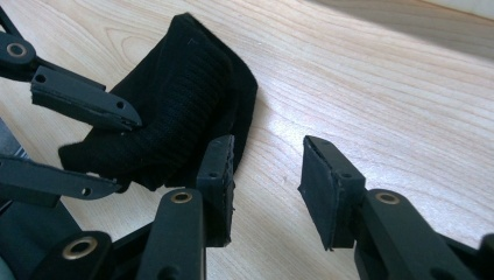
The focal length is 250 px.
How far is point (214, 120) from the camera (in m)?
0.143
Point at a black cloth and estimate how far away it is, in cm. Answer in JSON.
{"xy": [189, 88], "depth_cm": 12.6}
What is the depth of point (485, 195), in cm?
11.3
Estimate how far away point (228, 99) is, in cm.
14.8
